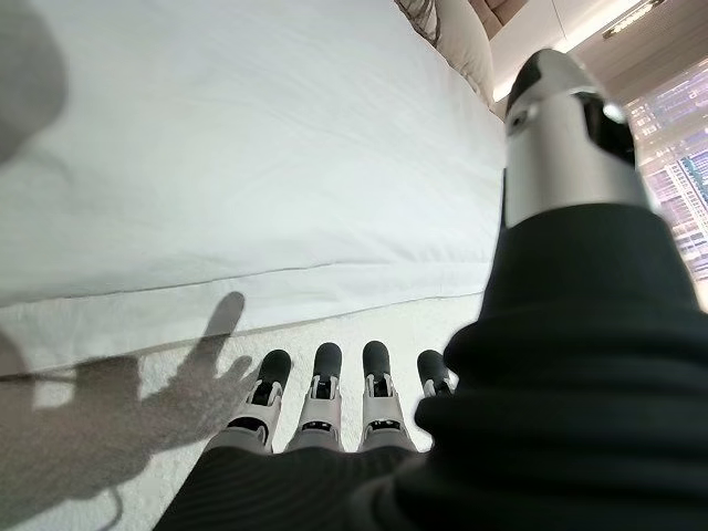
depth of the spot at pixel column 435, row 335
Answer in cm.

35.8 cm

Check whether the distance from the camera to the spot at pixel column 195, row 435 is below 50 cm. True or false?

true

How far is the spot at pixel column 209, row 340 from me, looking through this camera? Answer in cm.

28.5 cm

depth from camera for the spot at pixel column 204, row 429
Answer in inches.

10.6 in

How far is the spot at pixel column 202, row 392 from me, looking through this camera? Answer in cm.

27.2 cm

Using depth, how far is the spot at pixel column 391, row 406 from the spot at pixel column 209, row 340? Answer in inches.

8.4 in

